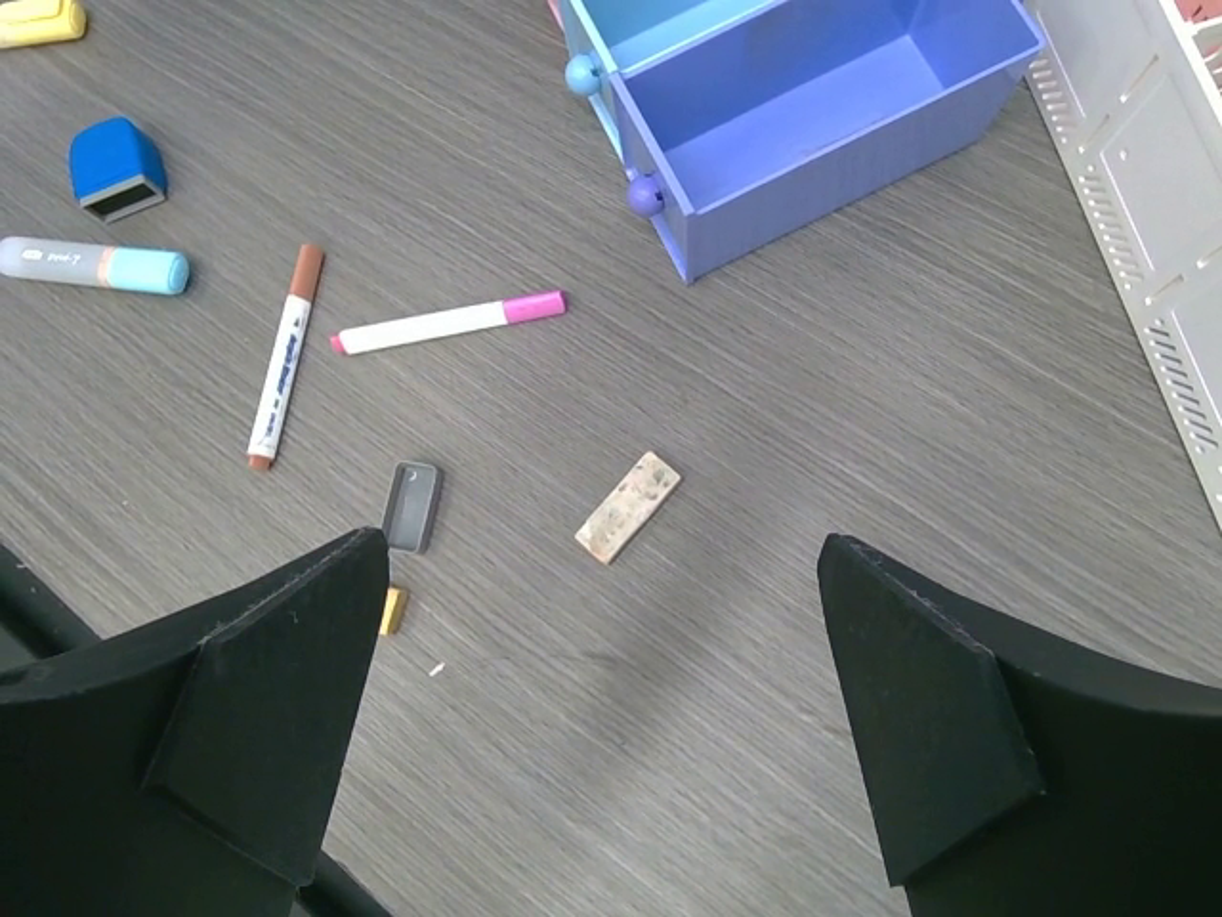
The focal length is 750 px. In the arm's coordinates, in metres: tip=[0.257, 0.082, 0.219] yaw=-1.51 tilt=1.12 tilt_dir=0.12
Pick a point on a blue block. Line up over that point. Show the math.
Blue block: at (117, 170)
Spot straight below the gripper: (655, 604)
Offset right in the image ≈ -0.295 m
Offset up in the image ≈ 0.232 m
Image right, in the arm's axes = (cos(yaw), sin(yaw)) = (cos(-1.51), sin(-1.51)) = (0.061, -0.998)
Image up, in the arm's axes = (-sin(yaw), cos(yaw)) = (0.998, 0.061)
Move = offset right × image right + offset up × image up = -0.295 × (0.061, -0.998) + 0.232 × (0.998, 0.061) = (0.214, 0.309) m
Target = tip + move = (0.257, 0.082) + (0.214, 0.309) = (0.471, 0.391) m
Length of the move = √(0.214² + 0.309²) = 0.376 m
Lined up already (within 0.02 m)? 0.376 ≥ 0.02, so no
